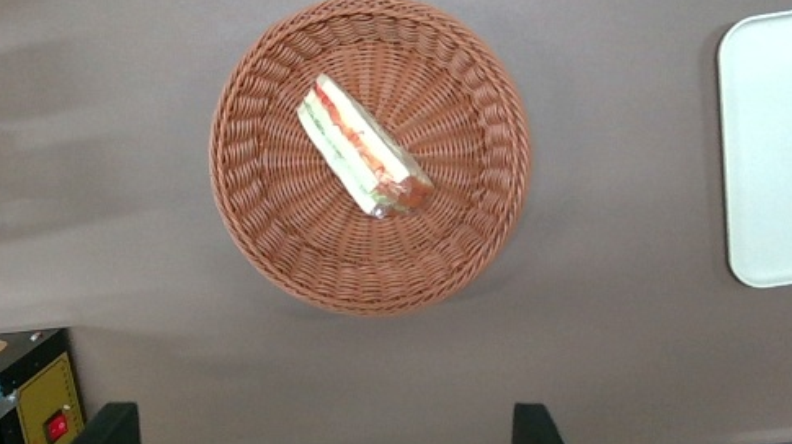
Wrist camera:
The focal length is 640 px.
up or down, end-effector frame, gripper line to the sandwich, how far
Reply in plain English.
On the wrist cam picture, the sandwich is away from where the fingers aim, vertically, by 4.5 cm up.

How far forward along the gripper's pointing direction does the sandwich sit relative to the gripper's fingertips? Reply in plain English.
Only counting the approach direction, the sandwich is forward of the fingertip plane by 39.3 cm.

